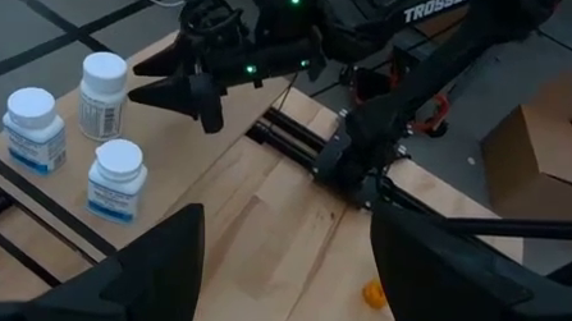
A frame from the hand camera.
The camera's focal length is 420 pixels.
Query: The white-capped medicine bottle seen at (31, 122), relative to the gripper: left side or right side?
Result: Left.
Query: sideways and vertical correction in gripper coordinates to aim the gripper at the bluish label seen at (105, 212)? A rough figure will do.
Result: Left 16 cm, down 14 cm.
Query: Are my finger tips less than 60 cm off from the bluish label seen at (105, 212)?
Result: Yes.
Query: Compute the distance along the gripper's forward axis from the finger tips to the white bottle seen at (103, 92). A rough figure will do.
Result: 32 cm.
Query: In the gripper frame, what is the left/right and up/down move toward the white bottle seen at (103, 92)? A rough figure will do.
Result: Left 17 cm, down 3 cm.
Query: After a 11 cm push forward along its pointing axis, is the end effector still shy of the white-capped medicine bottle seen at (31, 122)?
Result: Yes.
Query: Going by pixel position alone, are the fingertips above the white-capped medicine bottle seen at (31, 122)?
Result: No.
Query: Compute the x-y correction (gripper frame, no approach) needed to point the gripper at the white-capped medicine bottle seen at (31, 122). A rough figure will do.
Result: Left 21 cm, down 5 cm.
